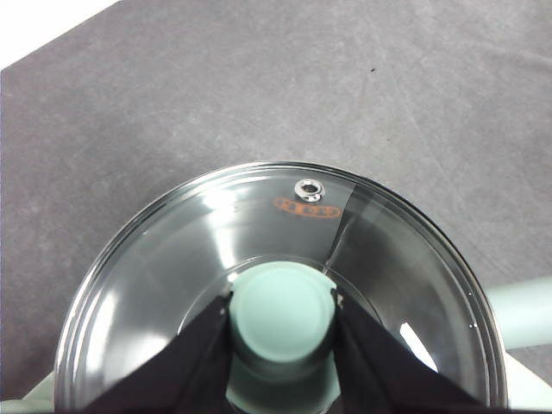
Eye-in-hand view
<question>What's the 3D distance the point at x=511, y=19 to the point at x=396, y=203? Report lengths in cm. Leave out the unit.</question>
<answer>41.2</answer>
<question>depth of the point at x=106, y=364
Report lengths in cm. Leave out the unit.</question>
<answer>15.3</answer>
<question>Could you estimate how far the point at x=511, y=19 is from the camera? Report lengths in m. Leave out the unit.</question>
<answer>0.454</answer>
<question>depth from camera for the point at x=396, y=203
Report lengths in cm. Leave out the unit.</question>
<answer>17.6</answer>
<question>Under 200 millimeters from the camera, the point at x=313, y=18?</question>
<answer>No.</answer>
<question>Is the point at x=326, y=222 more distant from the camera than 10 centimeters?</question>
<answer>Yes.</answer>
